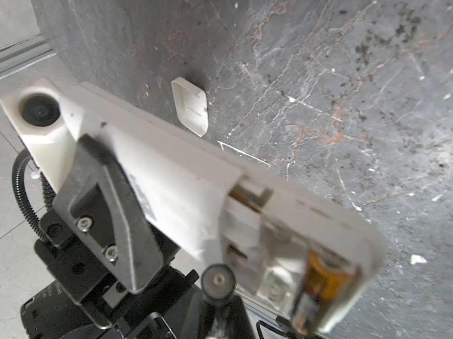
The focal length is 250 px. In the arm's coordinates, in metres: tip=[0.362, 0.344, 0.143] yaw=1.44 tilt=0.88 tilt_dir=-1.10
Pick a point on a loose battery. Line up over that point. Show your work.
Loose battery: pixel (219, 282)
Spot straight below the gripper: (367, 123)
Error right in the image ≈ -0.001 m
Error up in the image ≈ 0.021 m, after correcting for the viewing angle (in raw pixels, the point is below the landing spot)
Image right, in the arm's axes = (cos(yaw), sin(yaw)) = (cos(1.44), sin(1.44)) = (0.130, 0.991)
Image up, in the arm's axes = (-sin(yaw), cos(yaw)) = (-0.991, 0.130)
Move = error right · image right + error up · image up = -0.001 · (0.130, 0.991) + 0.021 · (-0.991, 0.130) = (-0.021, 0.002) m
Goal = tip + move = (0.362, 0.344) + (-0.021, 0.002) = (0.341, 0.346) m
Length of the move = √((-0.021)² + 0.002²) = 0.021 m
Lined up before moving (within 0.02 m)? 0.021 ≥ 0.02, so no
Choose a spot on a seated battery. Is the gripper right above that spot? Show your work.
Seated battery: pixel (323, 287)
Spot straight below the gripper: (367, 123)
Error right in the image ≈ 0.021 m, after correcting for the viewing angle (in raw pixels, the point is left of the landing spot)
Error up in the image ≈ 0.042 m, after correcting for the viewing angle (in raw pixels, the point is below the landing spot)
Image right, in the arm's axes = (cos(yaw), sin(yaw)) = (cos(1.44), sin(1.44)) = (0.130, 0.991)
Image up, in the arm's axes = (-sin(yaw), cos(yaw)) = (-0.991, 0.130)
Move = error right · image right + error up · image up = 0.021 · (0.130, 0.991) + 0.042 · (-0.991, 0.130) = (-0.039, 0.026) m
Goal = tip + move = (0.362, 0.344) + (-0.039, 0.026) = (0.323, 0.370) m
Length of the move = √((-0.039)² + 0.026²) = 0.047 m
Lined up (within 0.02 m)? 0.047 ≥ 0.02, so no
